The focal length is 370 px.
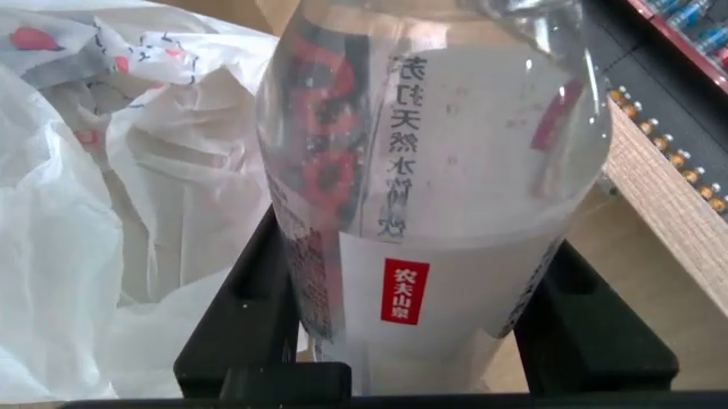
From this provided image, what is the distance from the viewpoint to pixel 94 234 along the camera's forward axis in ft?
0.593

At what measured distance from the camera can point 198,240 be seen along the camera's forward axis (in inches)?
10.85

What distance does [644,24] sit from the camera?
1.176ft

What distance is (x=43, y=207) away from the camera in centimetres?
16.4

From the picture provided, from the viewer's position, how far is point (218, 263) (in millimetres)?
280

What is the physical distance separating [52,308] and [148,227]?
0.127 meters

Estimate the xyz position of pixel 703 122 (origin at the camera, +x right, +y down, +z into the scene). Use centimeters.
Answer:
(31.9, -7.6, 34.3)

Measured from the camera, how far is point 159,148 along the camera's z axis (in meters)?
0.300

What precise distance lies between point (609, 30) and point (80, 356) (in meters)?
0.489

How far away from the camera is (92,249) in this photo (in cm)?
17.5

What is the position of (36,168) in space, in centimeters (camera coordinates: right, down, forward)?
(-14.9, -1.6, 16.8)

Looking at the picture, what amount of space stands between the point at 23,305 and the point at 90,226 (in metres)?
0.049

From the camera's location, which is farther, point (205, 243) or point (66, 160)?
point (205, 243)

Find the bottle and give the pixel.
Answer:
(427,194)

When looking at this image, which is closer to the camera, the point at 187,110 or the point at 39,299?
the point at 39,299

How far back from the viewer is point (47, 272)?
0.495 ft

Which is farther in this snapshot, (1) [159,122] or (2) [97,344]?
(1) [159,122]

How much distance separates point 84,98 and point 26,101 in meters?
0.098
